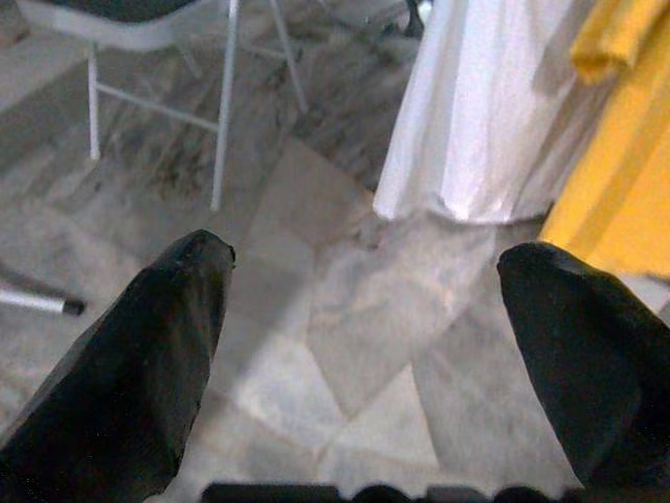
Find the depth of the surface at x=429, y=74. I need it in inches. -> 21.5in.
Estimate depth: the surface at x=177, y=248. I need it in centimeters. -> 8.8cm.
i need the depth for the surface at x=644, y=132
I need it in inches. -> 18.4in.
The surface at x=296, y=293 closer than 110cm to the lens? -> Yes.
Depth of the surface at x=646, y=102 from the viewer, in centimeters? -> 43.6cm.
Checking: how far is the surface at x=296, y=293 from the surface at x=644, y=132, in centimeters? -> 61.0cm.
